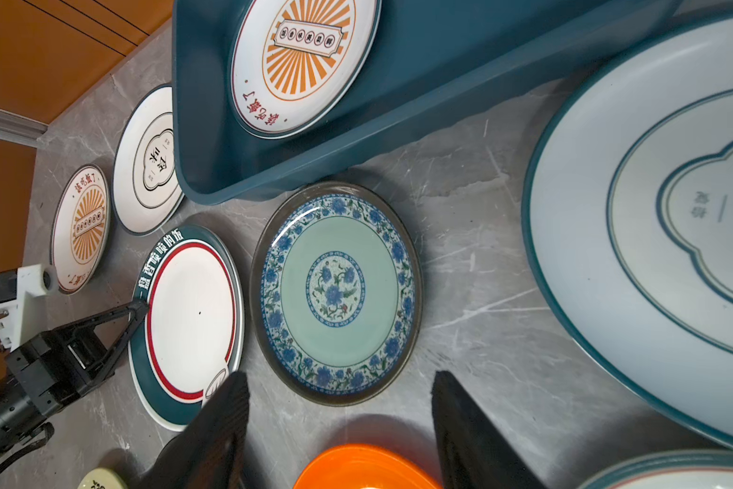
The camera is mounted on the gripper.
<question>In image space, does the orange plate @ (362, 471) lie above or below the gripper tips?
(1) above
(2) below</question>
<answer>2</answer>
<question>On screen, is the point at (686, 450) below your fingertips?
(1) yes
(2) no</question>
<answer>1</answer>
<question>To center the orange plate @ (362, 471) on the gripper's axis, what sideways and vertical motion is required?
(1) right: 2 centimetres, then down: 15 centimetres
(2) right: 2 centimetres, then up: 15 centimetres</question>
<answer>1</answer>
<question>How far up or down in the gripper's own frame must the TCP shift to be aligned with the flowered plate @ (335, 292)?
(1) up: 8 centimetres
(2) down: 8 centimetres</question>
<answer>2</answer>
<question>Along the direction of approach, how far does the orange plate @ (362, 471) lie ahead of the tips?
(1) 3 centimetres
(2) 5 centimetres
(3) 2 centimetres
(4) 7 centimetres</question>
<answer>2</answer>
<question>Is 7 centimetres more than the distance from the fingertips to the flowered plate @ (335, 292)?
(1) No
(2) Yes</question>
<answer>1</answer>
